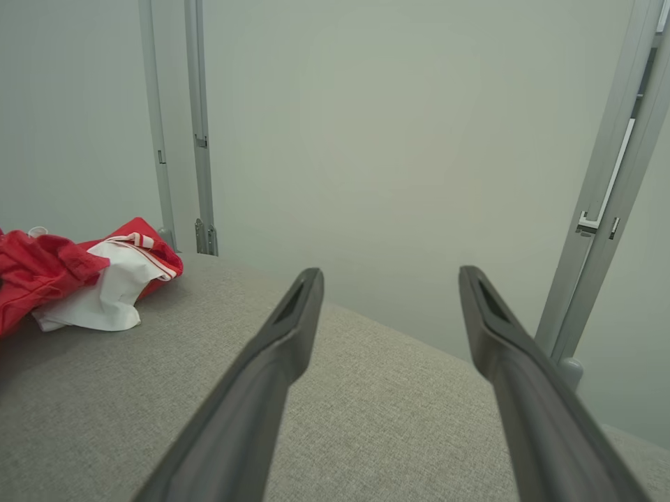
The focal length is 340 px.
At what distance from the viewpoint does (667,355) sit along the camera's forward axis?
44.4 centimetres

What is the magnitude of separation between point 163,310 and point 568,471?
426 millimetres

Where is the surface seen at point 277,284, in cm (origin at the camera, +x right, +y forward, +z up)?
(-7.9, 50.4, -4.8)

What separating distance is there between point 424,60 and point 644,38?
30.7 centimetres

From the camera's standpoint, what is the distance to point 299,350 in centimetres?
8.8

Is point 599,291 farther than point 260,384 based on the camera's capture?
Yes

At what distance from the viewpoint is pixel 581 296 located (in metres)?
0.503

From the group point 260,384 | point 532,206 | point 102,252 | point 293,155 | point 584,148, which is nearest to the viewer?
point 260,384

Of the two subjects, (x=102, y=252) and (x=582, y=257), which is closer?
(x=102, y=252)

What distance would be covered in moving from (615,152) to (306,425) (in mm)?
517

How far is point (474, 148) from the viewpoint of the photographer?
54.7 cm

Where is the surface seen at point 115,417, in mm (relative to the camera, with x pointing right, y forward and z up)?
(-160, 271, -123)

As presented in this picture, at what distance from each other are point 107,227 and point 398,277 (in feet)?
2.368

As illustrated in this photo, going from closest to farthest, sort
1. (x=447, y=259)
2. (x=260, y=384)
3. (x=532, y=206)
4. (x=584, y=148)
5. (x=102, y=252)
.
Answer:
(x=260, y=384) → (x=102, y=252) → (x=584, y=148) → (x=532, y=206) → (x=447, y=259)

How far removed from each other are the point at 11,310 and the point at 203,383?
16.7cm

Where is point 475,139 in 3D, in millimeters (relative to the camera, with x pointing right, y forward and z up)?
(231, 542, 184)

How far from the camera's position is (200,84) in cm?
94.3

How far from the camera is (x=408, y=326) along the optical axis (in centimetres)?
71.2

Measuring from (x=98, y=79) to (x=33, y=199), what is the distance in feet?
0.955

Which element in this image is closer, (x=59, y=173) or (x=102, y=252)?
(x=102, y=252)

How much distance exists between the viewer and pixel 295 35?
2.348 ft

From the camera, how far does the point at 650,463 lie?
24.2 centimetres

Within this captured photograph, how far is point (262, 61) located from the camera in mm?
791
